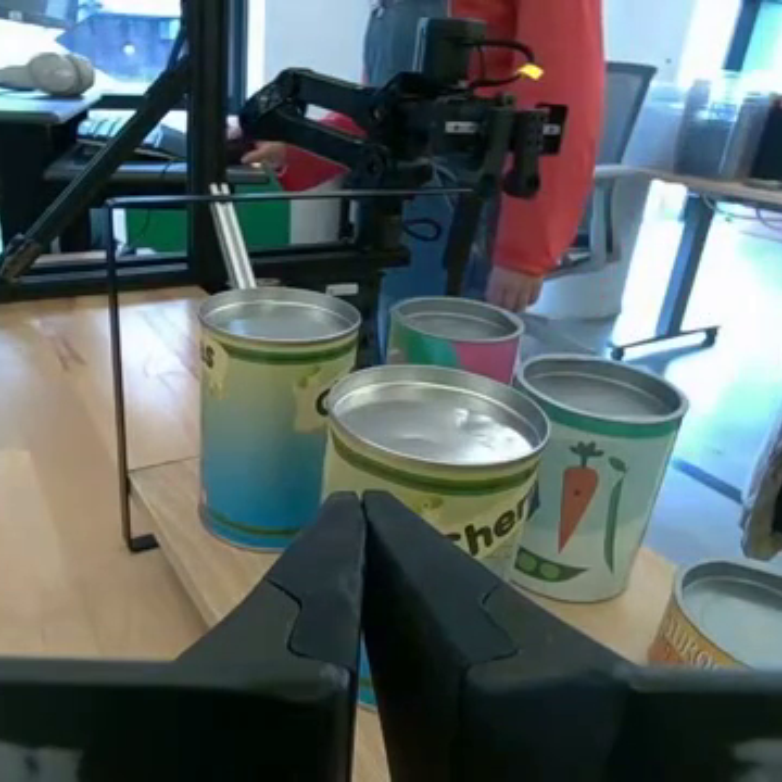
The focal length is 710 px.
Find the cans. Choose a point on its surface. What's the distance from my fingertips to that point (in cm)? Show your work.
Where the fingertips would meet: at (354, 521), depth ≈ 11.0 cm
Cans: at (435, 468), depth ≈ 18.5 cm
Ahead = object depth - fingertip depth = 18.5 - 11.0 = 7.5 cm
Right of the fingertips ≈ 2.8 cm
Down from the fingertips ≈ -0.1 cm
Straight-line distance = sqrt(ahead^2 + right^2 + down^2) = sqrt(7.5^2 + 2.8^2 + (-0.1)^2) = 8.0 cm
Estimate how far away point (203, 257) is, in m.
0.805
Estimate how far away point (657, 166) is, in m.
2.671
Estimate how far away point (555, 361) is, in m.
0.296
